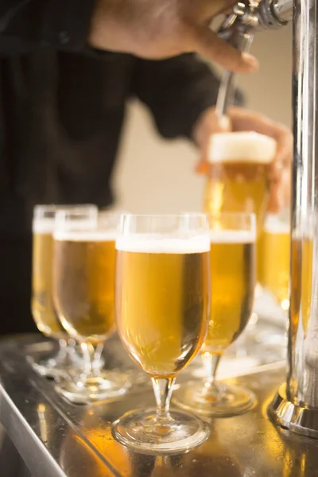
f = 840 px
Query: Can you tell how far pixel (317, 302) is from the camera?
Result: 0.624m
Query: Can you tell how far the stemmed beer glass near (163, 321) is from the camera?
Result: 0.625m
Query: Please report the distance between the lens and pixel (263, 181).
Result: 0.811m
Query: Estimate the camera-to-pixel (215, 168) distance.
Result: 0.814m
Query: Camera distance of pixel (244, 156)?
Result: 0.801m
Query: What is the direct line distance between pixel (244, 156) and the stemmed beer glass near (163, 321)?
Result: 0.237m
